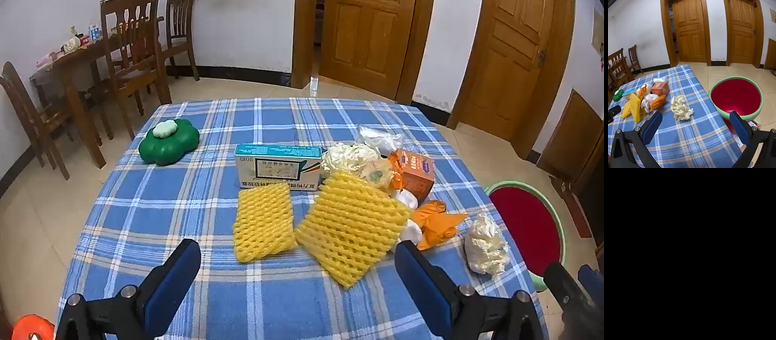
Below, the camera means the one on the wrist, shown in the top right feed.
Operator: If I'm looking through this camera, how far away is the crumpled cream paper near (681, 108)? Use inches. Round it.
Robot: Close to 7 in.
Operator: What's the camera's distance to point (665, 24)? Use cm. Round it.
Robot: Approximately 131 cm.
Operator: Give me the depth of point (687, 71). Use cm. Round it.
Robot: Roughly 43 cm from the viewpoint.
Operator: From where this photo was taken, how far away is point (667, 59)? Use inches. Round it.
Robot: I'd say 73 in.
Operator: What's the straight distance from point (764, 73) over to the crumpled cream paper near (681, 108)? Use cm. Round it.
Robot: It's about 209 cm.
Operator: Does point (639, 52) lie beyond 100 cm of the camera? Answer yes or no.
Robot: Yes
